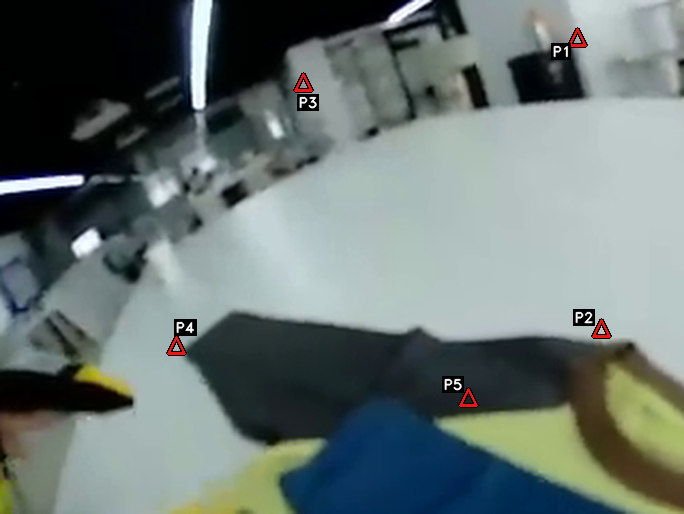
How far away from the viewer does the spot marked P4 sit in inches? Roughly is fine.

23 inches

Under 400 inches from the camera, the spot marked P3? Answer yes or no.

yes

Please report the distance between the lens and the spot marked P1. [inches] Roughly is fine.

82 inches

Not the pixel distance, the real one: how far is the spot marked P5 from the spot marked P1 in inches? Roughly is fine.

101 inches

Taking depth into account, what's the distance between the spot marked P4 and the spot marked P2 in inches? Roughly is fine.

20 inches

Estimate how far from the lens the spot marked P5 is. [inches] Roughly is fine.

9 inches

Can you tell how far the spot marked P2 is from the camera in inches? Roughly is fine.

9 inches

